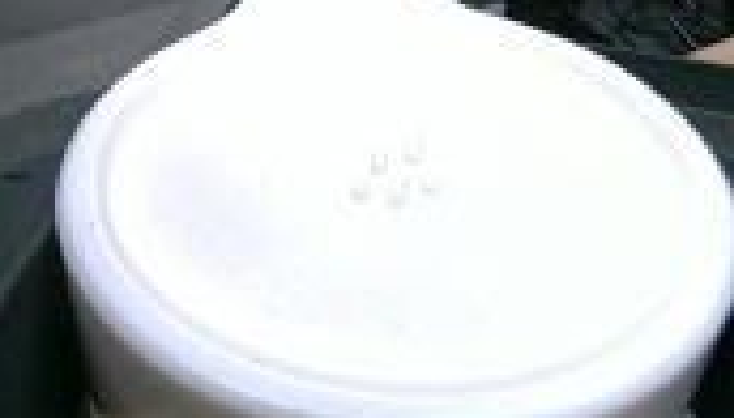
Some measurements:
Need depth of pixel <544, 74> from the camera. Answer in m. About 0.095m.
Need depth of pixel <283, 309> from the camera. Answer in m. About 0.071m.
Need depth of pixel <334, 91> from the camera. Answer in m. About 0.091m.
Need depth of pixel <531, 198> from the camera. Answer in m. About 0.082m.
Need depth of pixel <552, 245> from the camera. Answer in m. About 0.079m.
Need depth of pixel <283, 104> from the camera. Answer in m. About 0.089m.
